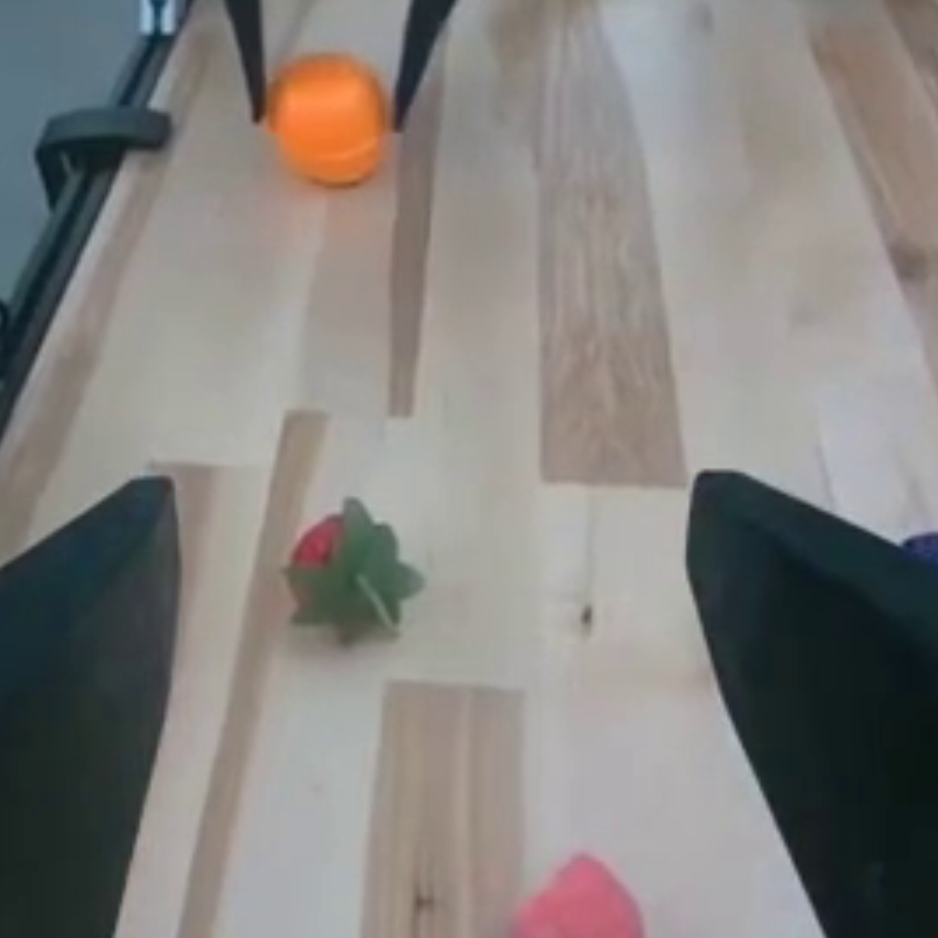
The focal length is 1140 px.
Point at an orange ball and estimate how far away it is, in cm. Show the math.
Location: (330, 99)
Endpoints: (329, 54), (329, 183)
Span in pixels = 183 - 54 = 129 px
Physical span: about 5.5 cm
Depth = focal length * physical span / span in pixels = 1140 * 5.5 / 129 = 48.6 cm
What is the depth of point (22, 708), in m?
0.066
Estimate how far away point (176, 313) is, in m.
0.441
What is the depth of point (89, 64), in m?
2.375
